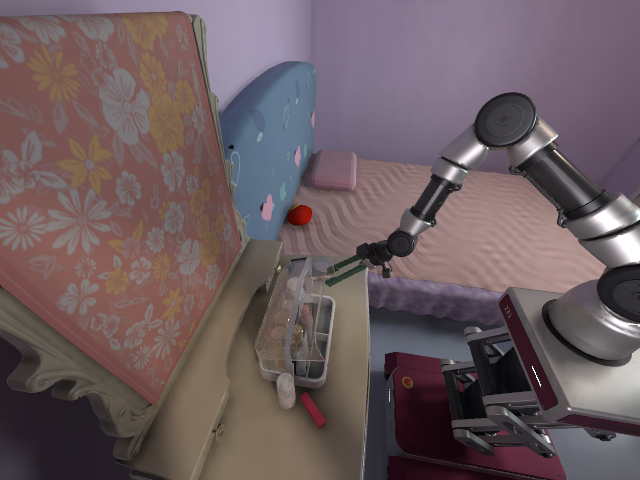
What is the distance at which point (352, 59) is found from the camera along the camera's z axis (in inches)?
100.92

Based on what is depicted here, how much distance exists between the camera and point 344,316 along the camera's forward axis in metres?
0.84

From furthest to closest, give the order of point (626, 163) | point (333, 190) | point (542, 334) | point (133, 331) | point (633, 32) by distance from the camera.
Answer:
point (626, 163)
point (633, 32)
point (333, 190)
point (542, 334)
point (133, 331)

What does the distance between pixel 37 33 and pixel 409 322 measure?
1814 millimetres

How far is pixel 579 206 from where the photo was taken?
0.50 m

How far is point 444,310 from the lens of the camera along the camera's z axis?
4.703 feet

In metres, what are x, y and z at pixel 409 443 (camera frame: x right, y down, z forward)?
(0.342, 0.777, 0.998)

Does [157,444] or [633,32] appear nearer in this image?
[157,444]

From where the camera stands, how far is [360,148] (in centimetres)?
313.2

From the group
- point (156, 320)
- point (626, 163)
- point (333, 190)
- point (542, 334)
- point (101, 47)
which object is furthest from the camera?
point (626, 163)

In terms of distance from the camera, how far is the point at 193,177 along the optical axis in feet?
1.86

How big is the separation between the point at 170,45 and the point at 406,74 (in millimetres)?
2727

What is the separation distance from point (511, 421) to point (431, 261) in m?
0.88

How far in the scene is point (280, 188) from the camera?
1.54 metres

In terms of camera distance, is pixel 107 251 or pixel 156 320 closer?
pixel 107 251

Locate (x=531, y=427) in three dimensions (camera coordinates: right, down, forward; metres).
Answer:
(0.631, 0.559, 0.780)

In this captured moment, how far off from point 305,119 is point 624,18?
8.900 ft

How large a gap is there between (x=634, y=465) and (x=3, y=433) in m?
2.23

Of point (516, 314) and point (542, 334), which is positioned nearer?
point (542, 334)

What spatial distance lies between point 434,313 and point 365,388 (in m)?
0.95

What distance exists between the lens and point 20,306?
0.29 metres

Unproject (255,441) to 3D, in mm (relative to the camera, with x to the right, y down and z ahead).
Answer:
(-147, 459, 595)

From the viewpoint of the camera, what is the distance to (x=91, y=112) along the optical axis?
0.33 meters
